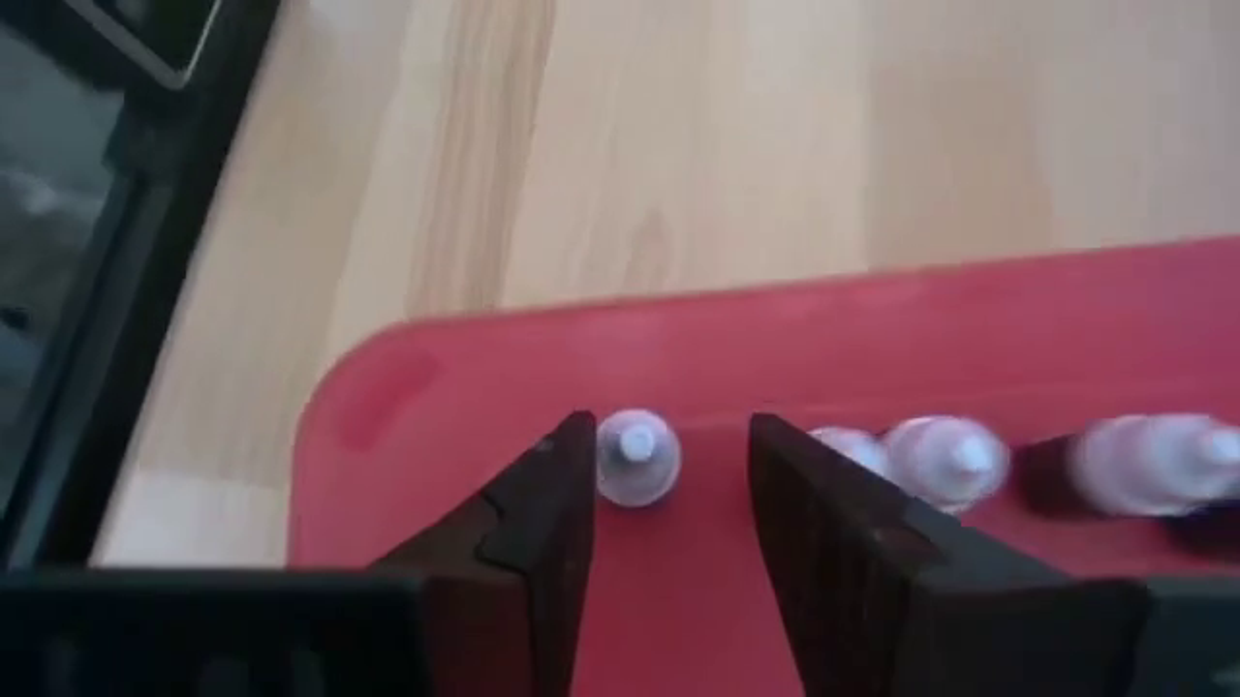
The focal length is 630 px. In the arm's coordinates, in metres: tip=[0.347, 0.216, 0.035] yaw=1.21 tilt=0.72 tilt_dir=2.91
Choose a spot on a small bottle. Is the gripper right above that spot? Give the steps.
Small bottle: pixel (636, 461)
Going straight down, the gripper lands at: (680, 466)
Offset right in the picture ≈ -0.008 m
Offset up in the picture ≈ 0.000 m
Picture right, in the arm's axes = (cos(yaw), sin(yaw)) = (cos(1.21), sin(1.21)) = (0.353, 0.936)
Picture up, in the arm's axes = (-sin(yaw), cos(yaw)) = (-0.936, 0.353)
Move = offset right * picture right + offset up * picture up = -0.008 * (0.353, 0.936) + 0.000 * (-0.936, 0.353) = (-0.003, -0.007) m
Goal = tip + move = (0.347, 0.216) + (-0.003, -0.007) = (0.344, 0.209) m
Distance to move = sqrt((-0.003)^2 + (-0.007)^2) = 0.008 m
Lined up (within 0.02 m)? 0.008 < 0.02, so yes
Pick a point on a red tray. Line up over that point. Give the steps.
Red tray: pixel (485, 388)
Going straight down, the gripper lands at: (680, 466)
Offset right in the picture ≈ -0.048 m
Offset up in the picture ≈ 0.025 m
Picture right, in the arm's axes = (cos(yaw), sin(yaw)) = (cos(1.21), sin(1.21)) = (0.353, 0.936)
Picture up, in the arm's axes = (-sin(yaw), cos(yaw)) = (-0.936, 0.353)
Move = offset right * picture right + offset up * picture up = -0.048 * (0.353, 0.936) + 0.025 * (-0.936, 0.353) = (-0.040, -0.036) m
Goal = tip + move = (0.347, 0.216) + (-0.040, -0.036) = (0.307, 0.180) m
Distance to move = sqrt((-0.040)^2 + (-0.036)^2) = 0.054 m
Lined up to begin with (within 0.02 m)? 0.054 >= 0.02, so no
